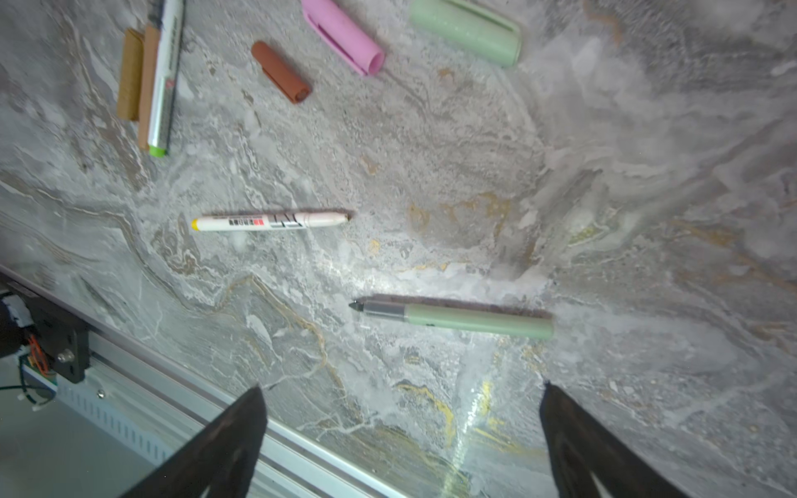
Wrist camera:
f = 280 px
Looking from the camera, where would a wedge on the brown cap at [278, 71] stop it from drifting sideways into the sage green pen at [427, 315], right or left?
Right
Does nudging the sage green pen at [427, 315] toward the right edge of the picture mean closing in on the white pen at [297, 220] sideways?
No
Reading the picture as a north-up map, is the white pen at [297, 220] further south than the pink cap at [341, 33]?
Yes
To move the brown cap at [278, 71] farther from the middle of the picture, which way would it have to go, right or left?
Left
